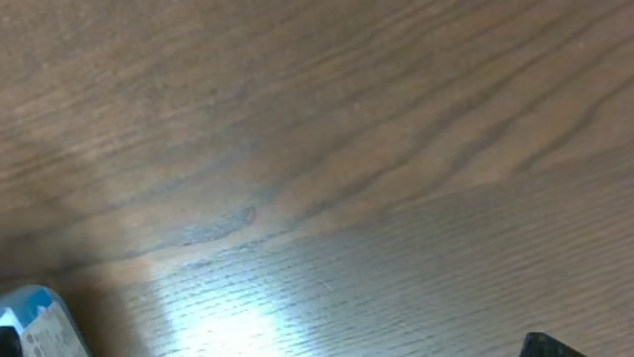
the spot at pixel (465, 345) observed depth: 294 millimeters.
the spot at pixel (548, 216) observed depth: 282 millimeters.
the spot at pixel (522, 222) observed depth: 282 millimeters.
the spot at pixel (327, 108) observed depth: 266 millimeters.
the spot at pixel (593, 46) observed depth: 266 millimeters.
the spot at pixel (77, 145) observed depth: 265 millimeters.
